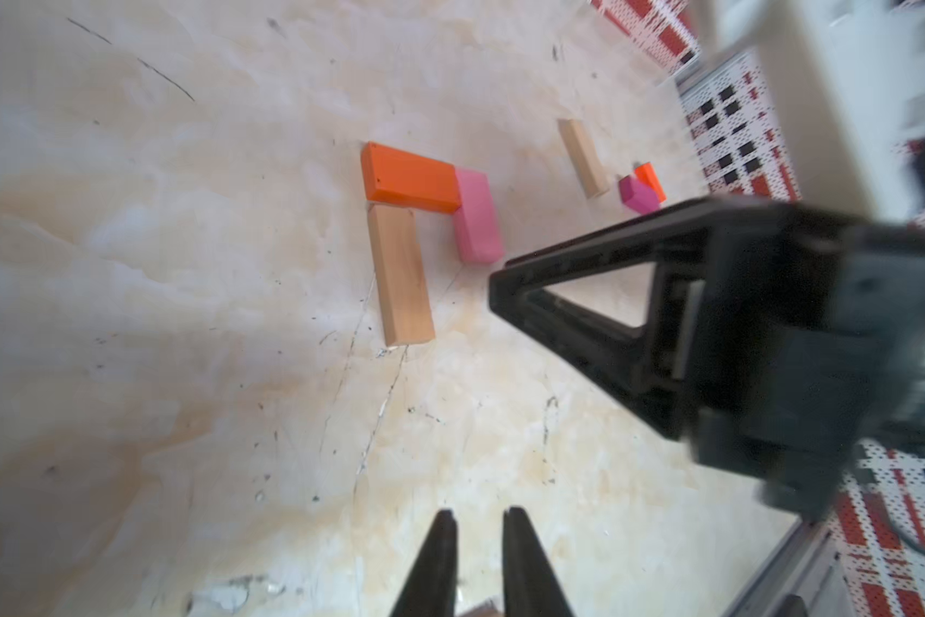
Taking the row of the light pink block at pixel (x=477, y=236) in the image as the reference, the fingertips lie below it.
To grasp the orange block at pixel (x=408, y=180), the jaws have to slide left.
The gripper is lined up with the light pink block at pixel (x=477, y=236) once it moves 0.0 centimeters to the right and 2.5 centimeters up.
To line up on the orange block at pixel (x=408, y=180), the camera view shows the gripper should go up.
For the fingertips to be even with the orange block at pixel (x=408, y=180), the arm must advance 17.4 centimeters.
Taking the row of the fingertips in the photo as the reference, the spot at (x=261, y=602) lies below it.
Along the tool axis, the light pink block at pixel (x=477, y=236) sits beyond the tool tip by 18.2 centimeters.
